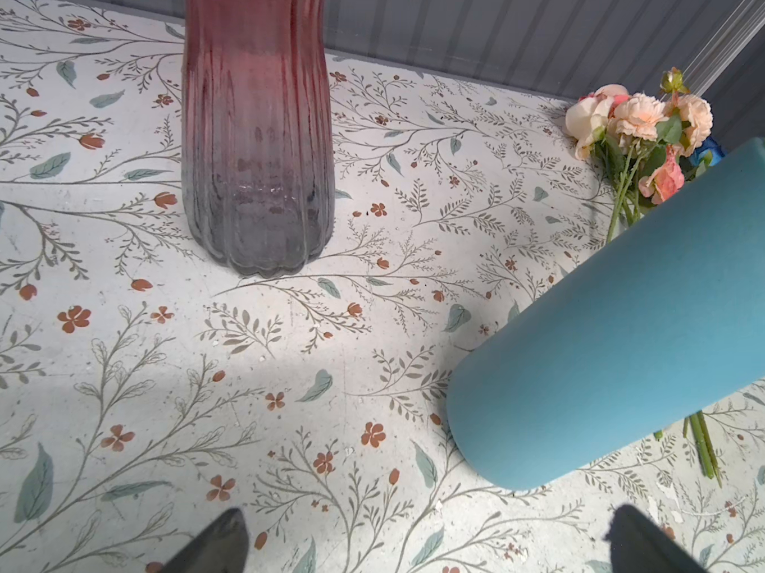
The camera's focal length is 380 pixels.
(1) If a crop box centered on the cream rose @ (639, 111) were slid until it was centered on the vase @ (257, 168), would it slide right or left?
1) left 2) right
Solution: 1)
(2) Measured horizontally, which side edge of the photo is a shorter distance from the cream rose @ (639, 111): left or right?
1) right 2) left
Solution: 1)
(3) Would a gripper moving from the pink bloom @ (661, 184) to the vase need to go leftward in the frame?
1) yes 2) no
Solution: 1)
(4) Were the two exactly the same model, which would appear bigger in this gripper's view, the vase or the cream rose @ (639, 111)?
1) the cream rose 2) the vase
Solution: 2)
(5) Does reaching the vase with the camera take a longer move than reaching the cream rose @ (639, 111)?
1) no 2) yes
Solution: 1)
